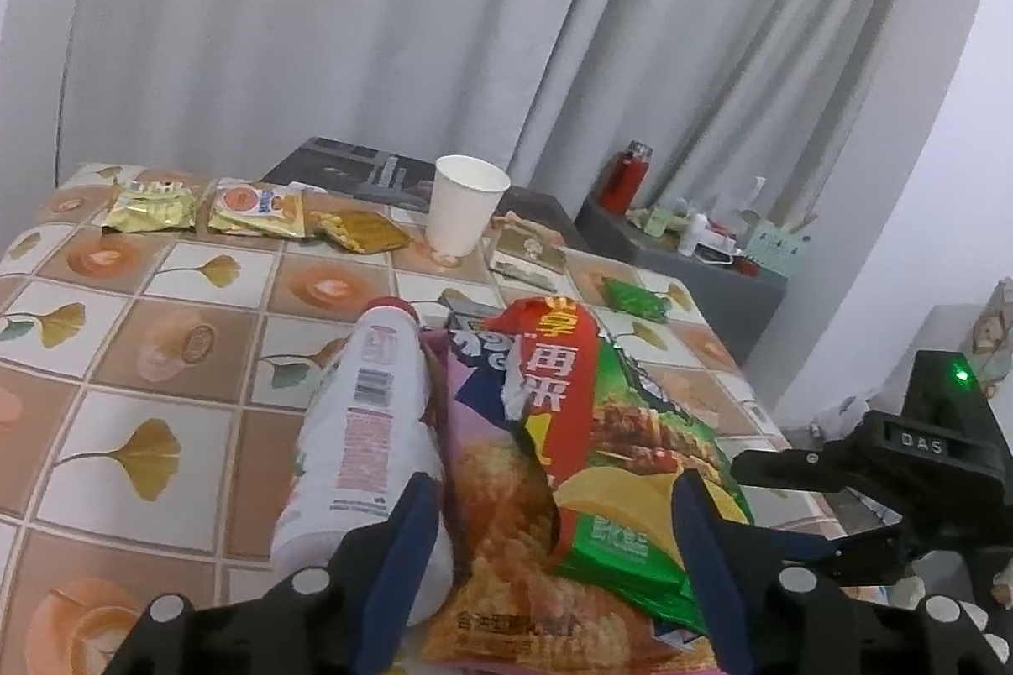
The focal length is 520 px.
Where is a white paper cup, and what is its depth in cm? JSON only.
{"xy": [469, 186], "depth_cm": 44.5}
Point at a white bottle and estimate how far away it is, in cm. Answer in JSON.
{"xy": [362, 444], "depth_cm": 17.3}
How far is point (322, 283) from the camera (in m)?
0.37
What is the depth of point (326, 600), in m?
0.07
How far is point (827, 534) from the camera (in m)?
0.34
